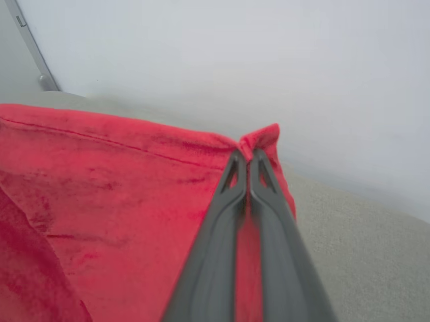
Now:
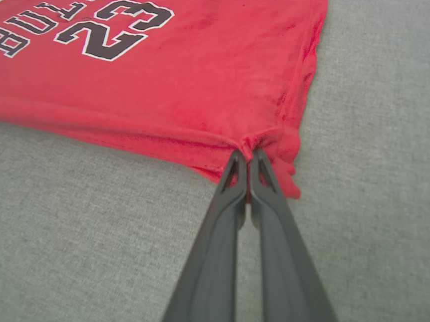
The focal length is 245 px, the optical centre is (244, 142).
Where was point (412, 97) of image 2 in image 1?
[330, 294]
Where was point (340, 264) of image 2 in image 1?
out of view
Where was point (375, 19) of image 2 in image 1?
[321, 230]
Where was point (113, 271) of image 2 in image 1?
out of view
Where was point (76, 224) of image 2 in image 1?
out of view
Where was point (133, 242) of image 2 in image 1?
out of view
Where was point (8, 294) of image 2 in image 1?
out of view
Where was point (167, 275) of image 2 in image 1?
out of view
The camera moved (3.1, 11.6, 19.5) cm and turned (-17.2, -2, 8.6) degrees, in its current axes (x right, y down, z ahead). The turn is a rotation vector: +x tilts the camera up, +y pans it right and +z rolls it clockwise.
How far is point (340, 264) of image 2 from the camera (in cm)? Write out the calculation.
Match in image 1: out of view, so can't triangulate
Depth by eye ~ 12.6 cm
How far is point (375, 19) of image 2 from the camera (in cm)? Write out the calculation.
Match in image 1: (321, 230)
Lens distortion: small
Corrected for the turn = (321, 230) rotated by (17.2, 2, -8.6) degrees = (333, 141)
Shift in y = 141 - 19 = 122 px
Pixels from centre = 141 - 142 = -1 px
Depth = (focal length * move down - pixels from centre * move ahead) / shift = (245 * 11.6 - (-1) * 19.5) / 122 = (2842 - (-19.5)) / 122 = 2861.5 / 122 = 23.5 cm
